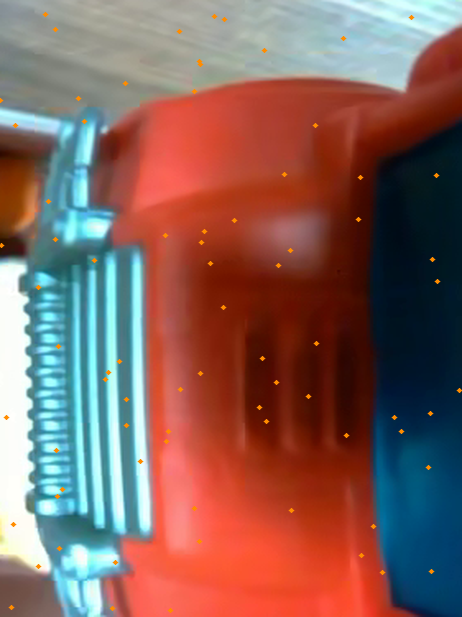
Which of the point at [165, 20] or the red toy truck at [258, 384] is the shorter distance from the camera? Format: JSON {"answer": "red toy truck at [258, 384]"}
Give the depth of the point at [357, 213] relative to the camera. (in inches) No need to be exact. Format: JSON {"answer_in": 3}
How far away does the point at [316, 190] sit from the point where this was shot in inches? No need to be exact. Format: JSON {"answer_in": 3}
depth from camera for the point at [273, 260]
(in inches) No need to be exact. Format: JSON {"answer_in": 3}
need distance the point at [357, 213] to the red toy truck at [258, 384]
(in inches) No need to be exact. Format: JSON {"answer_in": 1}
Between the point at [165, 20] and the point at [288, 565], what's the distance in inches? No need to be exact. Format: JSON {"answer_in": 8}
